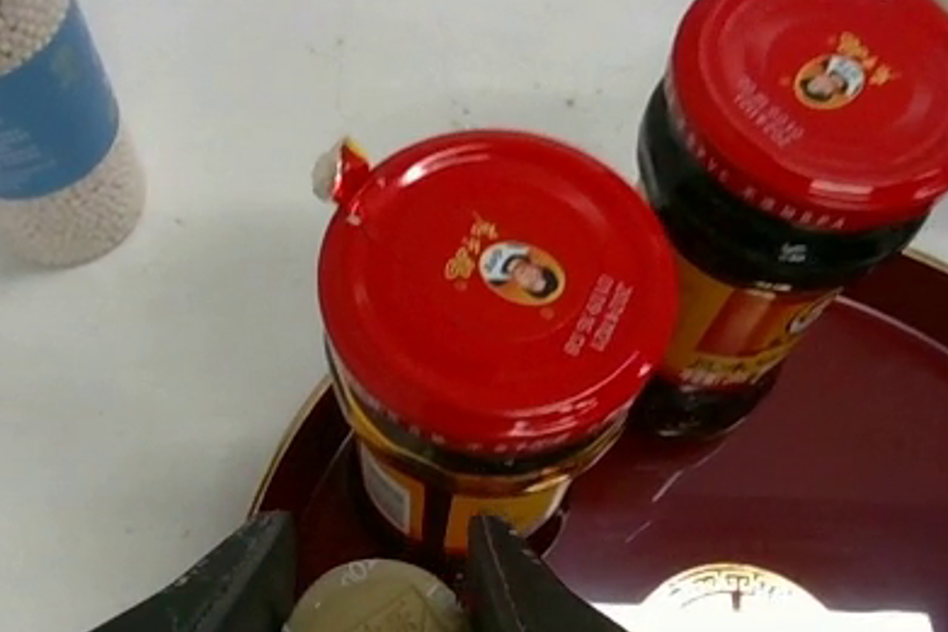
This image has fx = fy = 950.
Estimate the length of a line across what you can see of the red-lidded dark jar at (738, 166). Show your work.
Physical span ≈ 5.9 cm
Edges: (658, 91), (856, 276)
Span in the image = √((856 − 658)² + (276 − 91)²) = 271 px
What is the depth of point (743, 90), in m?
0.19
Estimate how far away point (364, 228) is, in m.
0.17
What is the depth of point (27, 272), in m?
0.33
